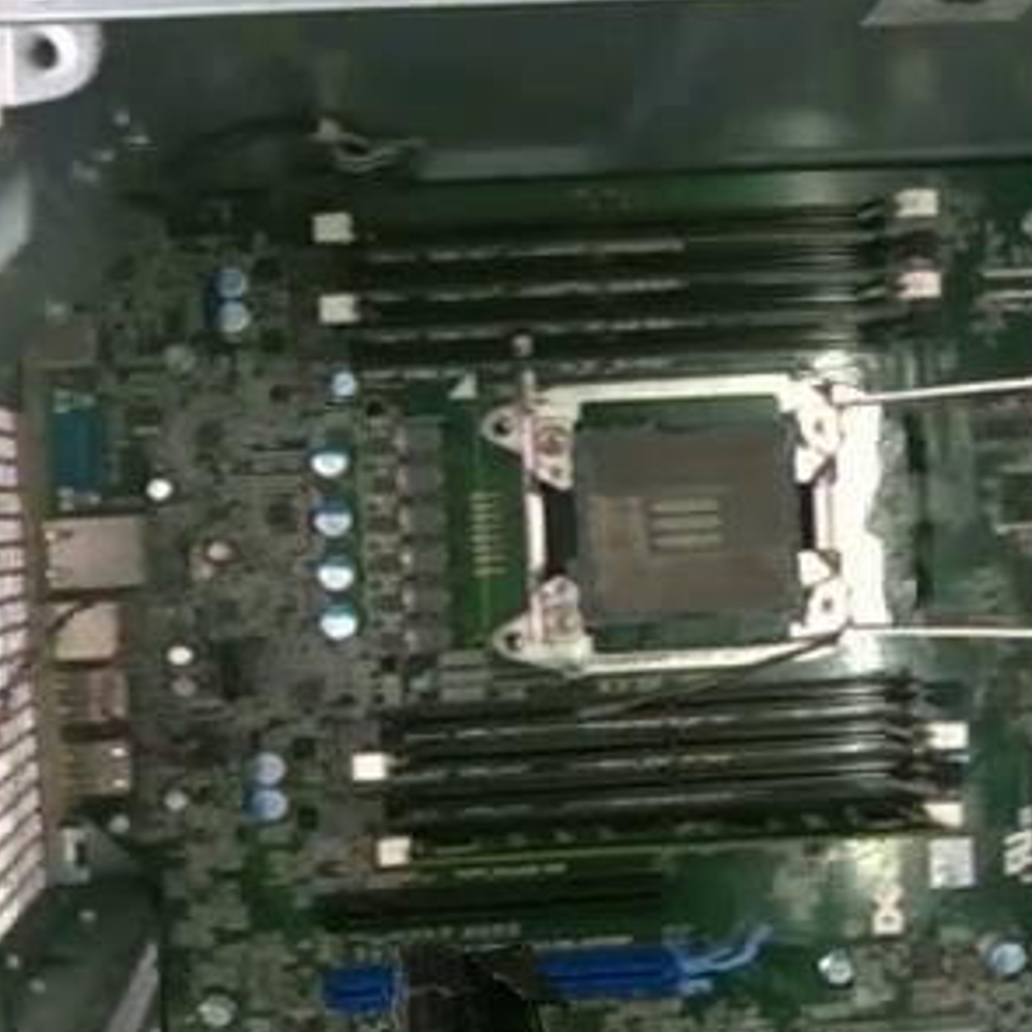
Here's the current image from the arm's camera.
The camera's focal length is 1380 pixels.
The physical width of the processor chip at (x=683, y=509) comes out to 0.058 m.
